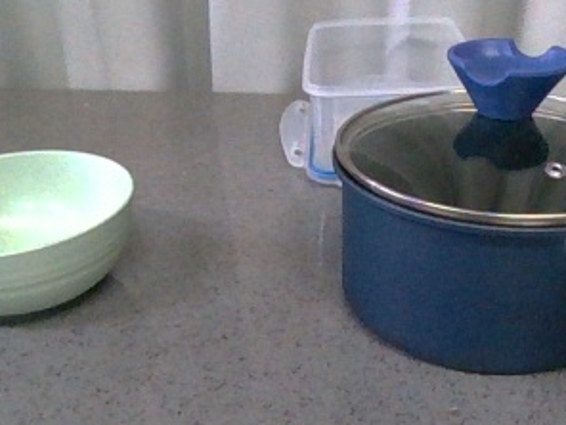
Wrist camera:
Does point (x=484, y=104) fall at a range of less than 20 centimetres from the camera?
No.

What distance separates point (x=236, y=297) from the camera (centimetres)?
43.7 centimetres.

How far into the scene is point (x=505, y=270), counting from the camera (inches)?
13.1 inches.

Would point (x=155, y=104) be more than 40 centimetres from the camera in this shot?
Yes.

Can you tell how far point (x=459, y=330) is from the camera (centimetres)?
35.5 centimetres.

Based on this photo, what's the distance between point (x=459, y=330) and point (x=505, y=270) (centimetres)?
4.0 centimetres.

